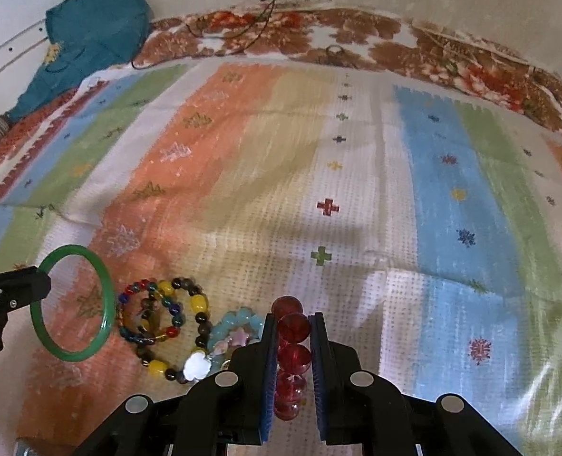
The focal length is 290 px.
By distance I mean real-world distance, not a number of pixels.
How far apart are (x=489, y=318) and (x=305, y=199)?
0.197 metres

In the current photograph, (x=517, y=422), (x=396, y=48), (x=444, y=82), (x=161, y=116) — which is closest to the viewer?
(x=517, y=422)

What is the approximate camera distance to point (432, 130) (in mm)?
358

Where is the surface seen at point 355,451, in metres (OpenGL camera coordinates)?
(0.045, -0.137, -0.137)

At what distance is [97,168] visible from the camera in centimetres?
32.2

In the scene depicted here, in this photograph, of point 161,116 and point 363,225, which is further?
point 161,116

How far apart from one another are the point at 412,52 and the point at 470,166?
38.9cm

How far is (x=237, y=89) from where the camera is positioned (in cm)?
42.3

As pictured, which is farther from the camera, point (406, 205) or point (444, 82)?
point (444, 82)

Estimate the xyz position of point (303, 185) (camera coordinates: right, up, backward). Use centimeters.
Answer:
(2.1, 4.2, -28.2)

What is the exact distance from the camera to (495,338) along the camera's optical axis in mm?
178

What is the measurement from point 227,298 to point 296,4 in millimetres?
806

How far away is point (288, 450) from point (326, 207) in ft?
0.658

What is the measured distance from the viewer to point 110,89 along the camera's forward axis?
0.505 metres

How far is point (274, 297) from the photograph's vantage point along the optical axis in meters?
0.214

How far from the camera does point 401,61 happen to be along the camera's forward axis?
0.514m

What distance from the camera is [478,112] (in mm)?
415
